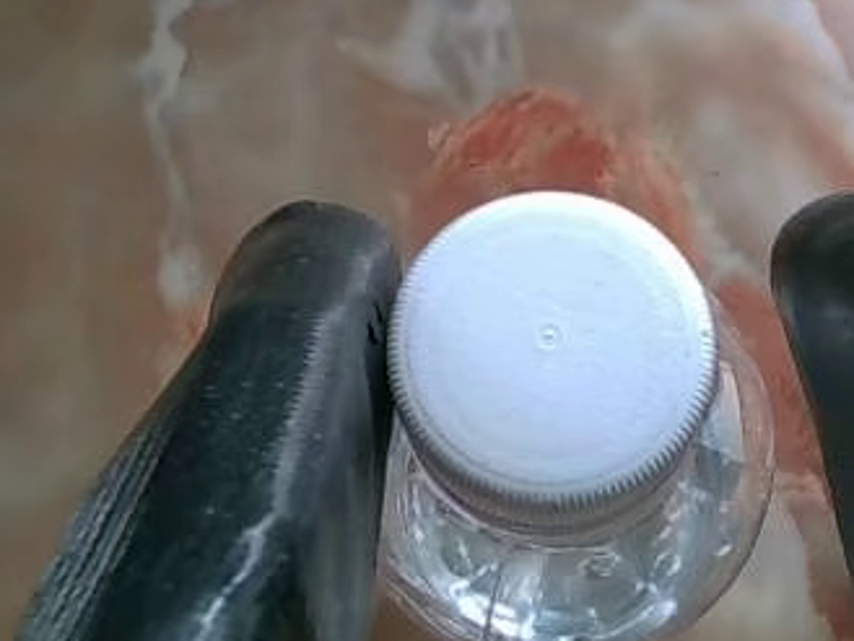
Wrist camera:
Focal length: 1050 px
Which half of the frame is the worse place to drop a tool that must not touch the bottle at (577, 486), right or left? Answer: right
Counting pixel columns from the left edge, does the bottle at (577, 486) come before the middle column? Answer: no
